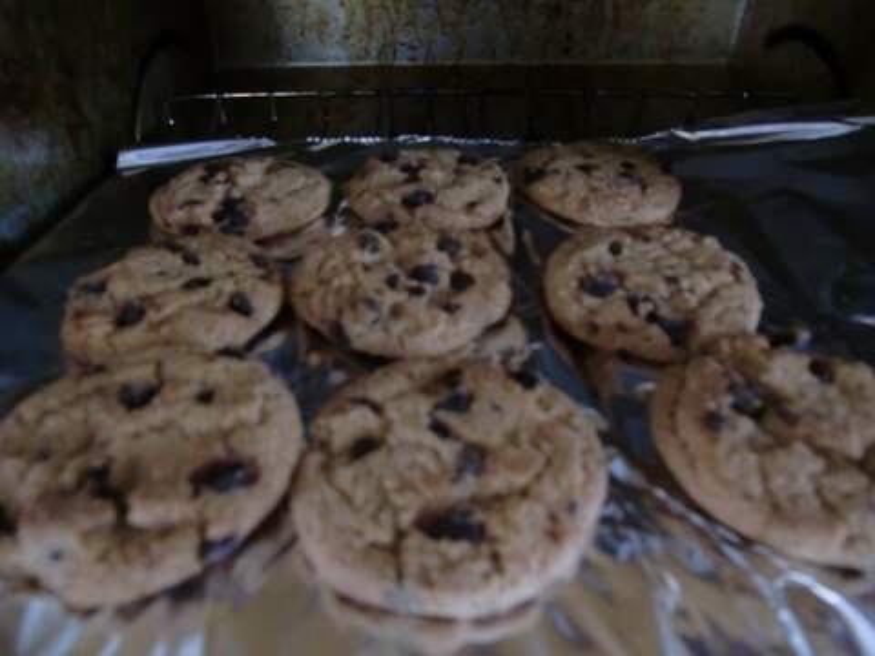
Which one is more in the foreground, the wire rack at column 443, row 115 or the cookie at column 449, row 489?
Should be the cookie.
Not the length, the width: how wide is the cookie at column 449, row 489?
The cookie at column 449, row 489: about 75 mm.
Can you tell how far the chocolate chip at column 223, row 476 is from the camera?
Estimated at 252 mm.
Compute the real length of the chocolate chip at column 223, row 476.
Probably 17 mm.
